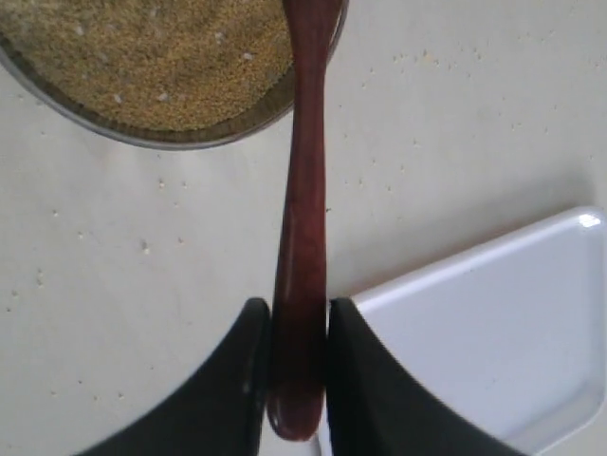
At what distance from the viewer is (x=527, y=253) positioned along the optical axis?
35.0cm

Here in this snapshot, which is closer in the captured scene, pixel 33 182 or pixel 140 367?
pixel 33 182

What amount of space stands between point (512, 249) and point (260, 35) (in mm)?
243

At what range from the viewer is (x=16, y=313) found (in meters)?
0.225

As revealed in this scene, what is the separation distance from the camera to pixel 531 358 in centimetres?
37.3

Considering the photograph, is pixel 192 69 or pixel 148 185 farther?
pixel 148 185

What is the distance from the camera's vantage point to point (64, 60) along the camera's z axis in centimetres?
17.4

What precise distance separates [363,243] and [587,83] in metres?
0.209

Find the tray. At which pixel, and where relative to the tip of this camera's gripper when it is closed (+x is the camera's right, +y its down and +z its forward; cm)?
[493,322], offset (14.3, 5.3, 23.0)

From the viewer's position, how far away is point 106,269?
0.779ft

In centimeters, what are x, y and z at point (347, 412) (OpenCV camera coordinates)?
(0.8, 3.6, 8.2)

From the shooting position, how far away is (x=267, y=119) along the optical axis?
191 mm

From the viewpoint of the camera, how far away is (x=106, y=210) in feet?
0.762

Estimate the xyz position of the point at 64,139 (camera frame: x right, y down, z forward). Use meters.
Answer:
(-0.111, -0.032, 0.220)

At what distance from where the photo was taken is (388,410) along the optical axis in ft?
0.232

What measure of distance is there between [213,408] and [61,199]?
18.7cm

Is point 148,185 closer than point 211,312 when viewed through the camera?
Yes

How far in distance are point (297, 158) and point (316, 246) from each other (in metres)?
0.022

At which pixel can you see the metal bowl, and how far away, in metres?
(141, 141), 0.172 metres

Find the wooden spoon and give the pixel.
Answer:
[304,190]
